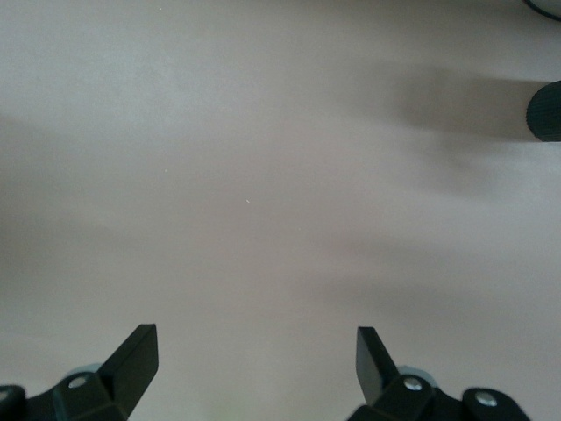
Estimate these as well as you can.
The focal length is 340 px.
In this image, the depth of point <79, 82> is roughly 55.1 centimetres.
The direct distance between point <213, 196> and point <429, 193> works out to 37.2 centimetres.
Point <401, 30> appears at a camera distance of 53.1 centimetres.
The scene depth at point <213, 196> is 58.6 centimetres.
The estimated depth of point <429, 193> from the camera is 58.0 centimetres.
The image puts point <17, 259> at a depth of 61.1 centimetres.
The distance from point <79, 82> to point <407, 274> is 64.9 centimetres.
In the real scene, point <493, 96> and point <17, 259> are separated by 87.2 centimetres, point to point.
